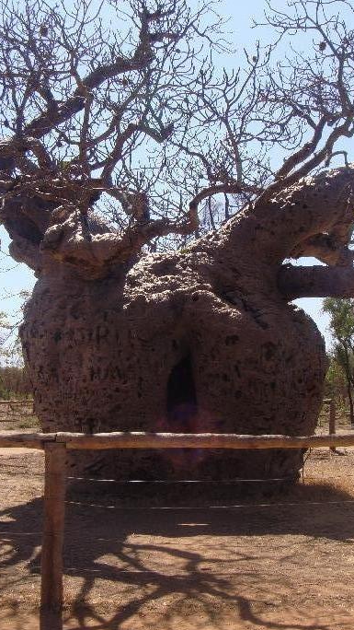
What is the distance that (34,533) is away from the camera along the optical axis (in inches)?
226

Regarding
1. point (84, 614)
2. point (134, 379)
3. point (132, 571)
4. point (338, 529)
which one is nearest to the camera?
point (84, 614)

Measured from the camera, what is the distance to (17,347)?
20.0 m

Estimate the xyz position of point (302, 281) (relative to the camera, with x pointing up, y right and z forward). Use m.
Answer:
(0.36, 1.35, 8.04)

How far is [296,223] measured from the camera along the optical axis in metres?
7.76

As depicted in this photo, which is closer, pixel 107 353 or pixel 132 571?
pixel 132 571

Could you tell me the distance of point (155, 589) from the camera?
4.43 metres

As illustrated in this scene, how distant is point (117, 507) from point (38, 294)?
2.60 m

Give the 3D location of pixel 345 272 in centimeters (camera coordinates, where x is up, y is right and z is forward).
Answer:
(45, 177, 782)

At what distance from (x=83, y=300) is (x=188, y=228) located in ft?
5.17

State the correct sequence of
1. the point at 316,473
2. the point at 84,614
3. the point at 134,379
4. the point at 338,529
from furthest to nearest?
the point at 316,473 → the point at 134,379 → the point at 338,529 → the point at 84,614

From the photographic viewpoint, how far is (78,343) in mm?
7229

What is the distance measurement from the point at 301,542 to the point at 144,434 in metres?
1.60

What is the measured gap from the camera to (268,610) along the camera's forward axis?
4.05m

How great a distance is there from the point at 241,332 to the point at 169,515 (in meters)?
1.79

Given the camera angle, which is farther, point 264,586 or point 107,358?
point 107,358

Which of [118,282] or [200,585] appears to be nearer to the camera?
[200,585]

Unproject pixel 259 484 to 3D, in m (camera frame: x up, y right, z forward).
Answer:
(-1.61, 0.79, 7.15)

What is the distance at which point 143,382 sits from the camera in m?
7.07

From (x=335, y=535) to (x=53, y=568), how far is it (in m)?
2.51

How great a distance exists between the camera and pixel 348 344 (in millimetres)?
18588

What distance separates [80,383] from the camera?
7178 millimetres

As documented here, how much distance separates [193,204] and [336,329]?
1300 cm
